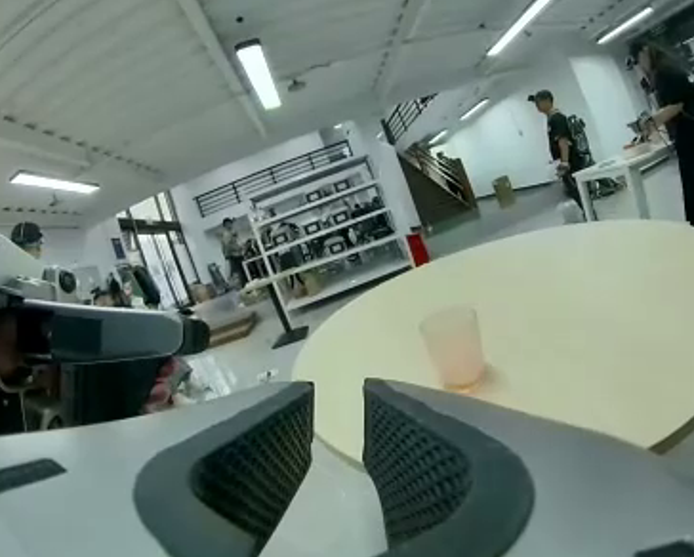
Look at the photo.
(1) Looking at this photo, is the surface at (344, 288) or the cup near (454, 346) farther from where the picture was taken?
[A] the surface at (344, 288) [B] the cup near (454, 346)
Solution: [A] the surface at (344, 288)
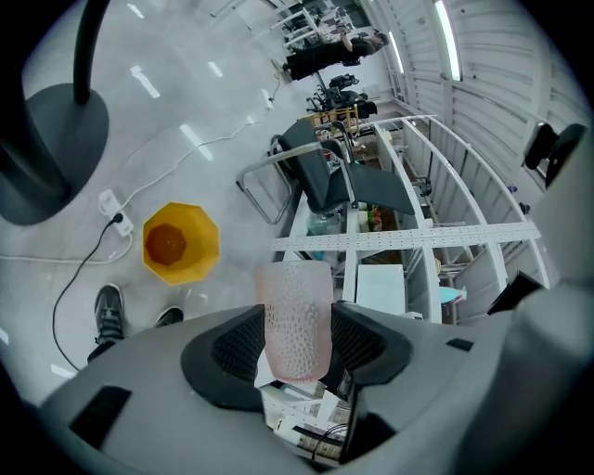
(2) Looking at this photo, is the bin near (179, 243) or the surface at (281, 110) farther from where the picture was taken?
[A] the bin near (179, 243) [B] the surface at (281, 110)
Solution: [B] the surface at (281, 110)
